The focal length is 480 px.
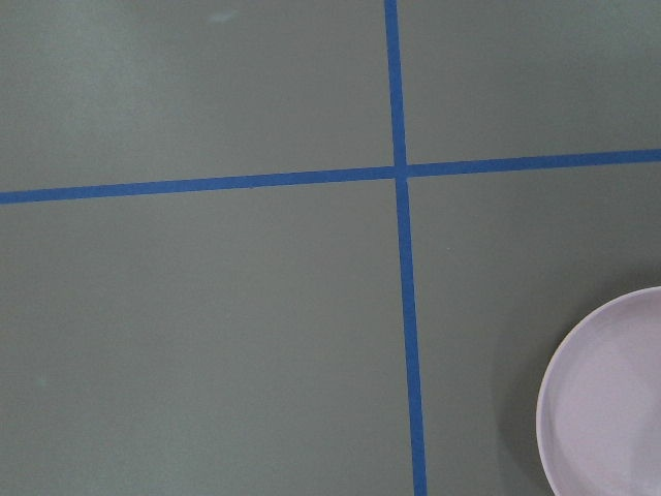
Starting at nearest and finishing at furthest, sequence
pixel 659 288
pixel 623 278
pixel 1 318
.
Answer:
pixel 659 288
pixel 623 278
pixel 1 318

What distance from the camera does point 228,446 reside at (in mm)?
386

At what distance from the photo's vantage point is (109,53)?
16.17 inches

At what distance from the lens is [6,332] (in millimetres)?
403

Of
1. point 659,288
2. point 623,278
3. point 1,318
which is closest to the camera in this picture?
point 659,288

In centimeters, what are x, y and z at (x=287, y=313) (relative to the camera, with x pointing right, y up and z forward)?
(-3.5, -5.1, 38.8)

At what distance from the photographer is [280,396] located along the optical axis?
38.5 centimetres

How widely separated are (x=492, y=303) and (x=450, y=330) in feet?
0.127

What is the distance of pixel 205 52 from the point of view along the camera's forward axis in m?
0.405

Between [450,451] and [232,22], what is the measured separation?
0.392 metres

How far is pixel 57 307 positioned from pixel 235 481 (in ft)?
0.677

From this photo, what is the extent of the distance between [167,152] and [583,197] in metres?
0.338

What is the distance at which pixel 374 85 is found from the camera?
393 millimetres

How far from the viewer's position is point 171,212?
399 millimetres

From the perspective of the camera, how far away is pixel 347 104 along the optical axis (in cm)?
39.4

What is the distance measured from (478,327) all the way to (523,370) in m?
0.047

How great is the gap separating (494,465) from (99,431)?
31.8cm

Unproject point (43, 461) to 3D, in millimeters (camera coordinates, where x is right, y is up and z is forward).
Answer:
(-238, -175, 396)

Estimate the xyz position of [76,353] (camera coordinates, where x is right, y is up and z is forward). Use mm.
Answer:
(-211, -86, 398)

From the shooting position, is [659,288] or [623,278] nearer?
[659,288]

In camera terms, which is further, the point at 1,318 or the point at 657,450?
the point at 1,318

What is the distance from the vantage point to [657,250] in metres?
0.370

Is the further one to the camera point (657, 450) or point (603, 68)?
point (603, 68)
